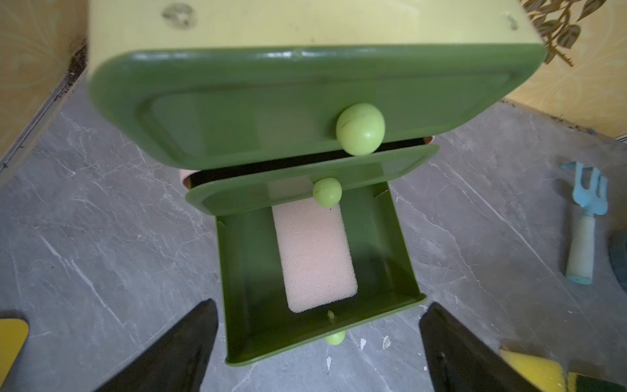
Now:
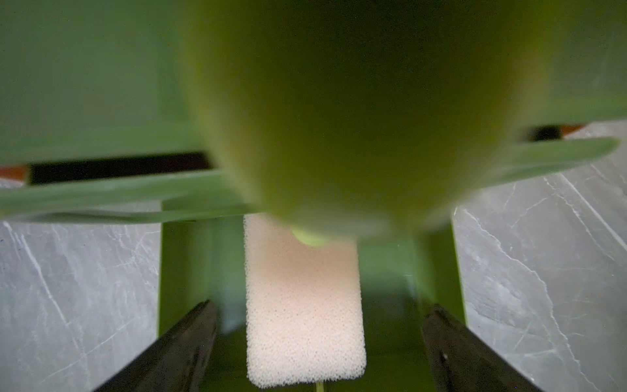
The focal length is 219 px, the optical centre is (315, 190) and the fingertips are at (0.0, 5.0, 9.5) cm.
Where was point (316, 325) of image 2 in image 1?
[325, 269]
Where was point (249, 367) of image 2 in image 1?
[289, 301]
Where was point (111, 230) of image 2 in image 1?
[153, 245]
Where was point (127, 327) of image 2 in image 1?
[175, 317]
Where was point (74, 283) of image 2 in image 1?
[126, 291]
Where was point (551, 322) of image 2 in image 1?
[461, 259]
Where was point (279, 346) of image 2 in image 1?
[305, 285]
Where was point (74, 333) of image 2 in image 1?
[130, 330]
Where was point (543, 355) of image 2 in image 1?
[459, 281]
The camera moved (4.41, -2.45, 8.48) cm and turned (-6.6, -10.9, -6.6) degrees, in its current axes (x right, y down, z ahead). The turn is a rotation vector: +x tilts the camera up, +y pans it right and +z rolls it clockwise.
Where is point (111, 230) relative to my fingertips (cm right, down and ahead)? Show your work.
Match in image 1: (153, 245)
Lens distortion: small
Without the rotation = (153, 245) rotated by (6.6, 10.9, 6.6) degrees = (209, 200)
Parallax in x = 209 - 111 = 98 px
Pixels from centre = 209 - 315 = -106 px
Depth = (focal length × move right - pixels from centre × move ahead) / parallax = (219 × 4.41 - (-106) × 8.48) / 98 = (965.79 - (-898.88)) / 98 = 1864.67 / 98 = 19.0 cm
Right of the camera ≈ -17.7 cm
Down from the camera ≈ 3.3 cm
Offset = (right, down, depth) - fingertips = (-17.7, 3.3, 19.0) - (0.0, 5.0, 9.5) = (-17.7, -1.7, 9.5) cm
Would closing now pinch that exact spot? no
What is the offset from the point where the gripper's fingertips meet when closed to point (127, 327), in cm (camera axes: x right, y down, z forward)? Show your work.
Match in image 1: (175, 317)
Lens distortion: small
Without the rotation = (175, 317) rotated by (6.6, 10.9, 6.6) degrees = (223, 263)
Parallax in x = 223 - 127 = 96 px
Pixels from centre = 223 - 315 = -92 px
Depth = (focal length × move right - pixels from centre × move ahead) / parallax = (219 × 4.41 - (-92) × 8.48) / 96 = (965.79 - (-780.16)) / 96 = 1745.95 / 96 = 18.2 cm
Right of the camera ≈ -15.7 cm
Down from the camera ≈ 10.7 cm
Offset = (right, down, depth) - fingertips = (-15.7, 10.7, 18.2) - (0.0, 5.0, 9.5) = (-15.7, 5.7, 8.7) cm
Would closing now pinch that exact spot? no
